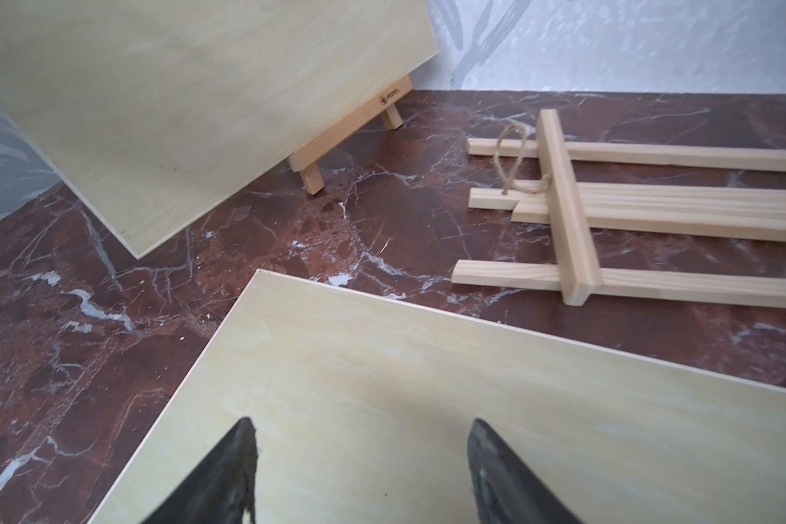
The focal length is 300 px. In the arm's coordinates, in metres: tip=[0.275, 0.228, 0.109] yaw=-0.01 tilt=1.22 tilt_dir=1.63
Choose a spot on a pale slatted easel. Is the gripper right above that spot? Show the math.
Pale slatted easel: at (636, 207)
Going straight down, the gripper lands at: (390, 484)
Offset right in the picture ≈ 0.214 m
Offset up in the picture ≈ 0.172 m
Picture right, in the arm's axes = (cos(yaw), sin(yaw)) = (cos(-0.01), sin(-0.01)) = (1.000, -0.010)
Picture up, in the arm's axes = (-sin(yaw), cos(yaw)) = (0.010, 1.000)
Move = offset right × picture right + offset up × picture up = 0.214 × (1.000, -0.010) + 0.172 × (0.010, 1.000) = (0.216, 0.170) m
New position = tip + move = (0.275, 0.228) + (0.216, 0.170) = (0.491, 0.398) m
Distance to move = √(0.216² + 0.170²) = 0.275 m
Lined up (within 0.02 m)? 0.275 ≥ 0.02, so no
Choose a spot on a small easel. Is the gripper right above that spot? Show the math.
Small easel: at (311, 152)
Going straight down, the gripper lands at: (390, 484)
Offset right in the picture ≈ -0.062 m
Offset up in the picture ≈ 0.264 m
Picture right, in the arm's axes = (cos(yaw), sin(yaw)) = (cos(-0.01), sin(-0.01)) = (1.000, -0.010)
Picture up, in the arm's axes = (-sin(yaw), cos(yaw)) = (0.010, 1.000)
Move = offset right × picture right + offset up × picture up = -0.062 × (1.000, -0.010) + 0.264 × (0.010, 1.000) = (-0.059, 0.265) m
New position = tip + move = (0.275, 0.228) + (-0.059, 0.265) = (0.216, 0.493) m
Distance to move = √((-0.059)² + 0.265²) = 0.271 m
Lined up (within 0.02 m)? 0.271 ≥ 0.02, so no
